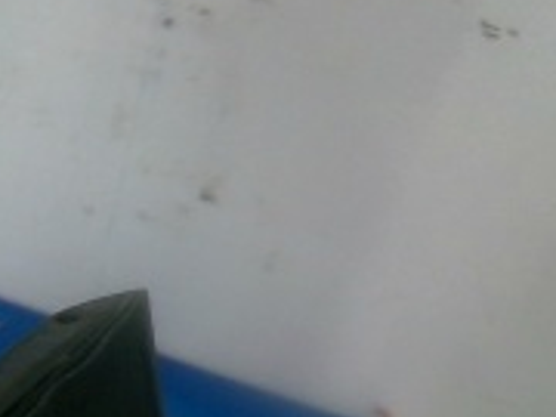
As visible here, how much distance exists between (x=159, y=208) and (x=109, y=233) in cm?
2.8

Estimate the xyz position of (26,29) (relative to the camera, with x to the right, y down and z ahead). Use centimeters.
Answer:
(-10.6, -7.6, 32.2)

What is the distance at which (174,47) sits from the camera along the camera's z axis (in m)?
0.309

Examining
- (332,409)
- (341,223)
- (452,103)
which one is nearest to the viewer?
(452,103)

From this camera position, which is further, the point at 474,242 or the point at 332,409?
the point at 332,409

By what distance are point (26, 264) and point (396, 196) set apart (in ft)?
0.596

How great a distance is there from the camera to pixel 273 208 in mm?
314

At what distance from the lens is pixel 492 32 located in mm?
278

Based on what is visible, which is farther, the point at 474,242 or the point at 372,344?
the point at 372,344

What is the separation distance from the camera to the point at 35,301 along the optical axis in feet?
1.149

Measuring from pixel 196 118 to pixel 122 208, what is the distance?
0.056 metres

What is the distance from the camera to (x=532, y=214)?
28.9cm

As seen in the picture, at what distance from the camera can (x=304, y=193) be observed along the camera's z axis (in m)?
0.310

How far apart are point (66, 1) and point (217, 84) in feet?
0.237

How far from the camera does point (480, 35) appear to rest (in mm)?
279

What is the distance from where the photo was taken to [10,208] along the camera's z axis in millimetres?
342

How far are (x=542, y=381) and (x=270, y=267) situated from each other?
0.466 ft

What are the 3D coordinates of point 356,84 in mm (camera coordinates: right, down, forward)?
(35, -53, 295)

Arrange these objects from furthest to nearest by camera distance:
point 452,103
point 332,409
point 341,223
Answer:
point 332,409 > point 341,223 > point 452,103

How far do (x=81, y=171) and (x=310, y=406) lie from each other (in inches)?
6.09

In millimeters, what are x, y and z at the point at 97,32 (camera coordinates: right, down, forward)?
(-75, -75, 315)

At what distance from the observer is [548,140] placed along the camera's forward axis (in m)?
0.281

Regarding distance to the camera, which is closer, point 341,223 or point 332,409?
point 341,223
